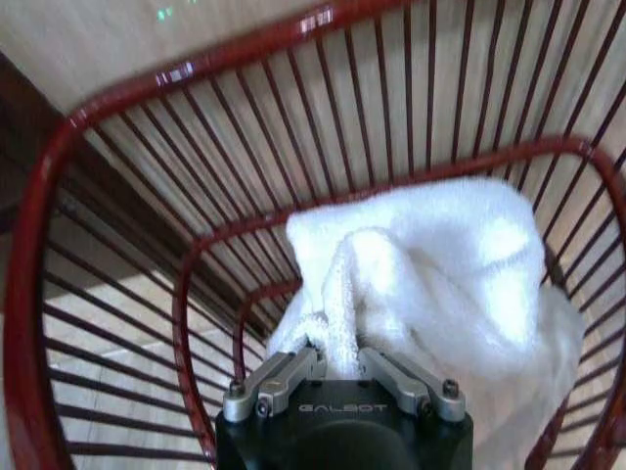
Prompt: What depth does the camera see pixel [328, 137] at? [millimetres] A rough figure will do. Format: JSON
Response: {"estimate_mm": 290}

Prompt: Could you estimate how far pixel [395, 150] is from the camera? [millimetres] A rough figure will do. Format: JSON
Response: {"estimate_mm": 311}

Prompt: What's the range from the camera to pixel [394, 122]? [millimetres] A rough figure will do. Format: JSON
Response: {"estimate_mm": 288}

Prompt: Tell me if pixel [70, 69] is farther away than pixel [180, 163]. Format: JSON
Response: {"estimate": false}

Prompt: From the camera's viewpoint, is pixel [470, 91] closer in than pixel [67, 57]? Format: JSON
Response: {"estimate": false}

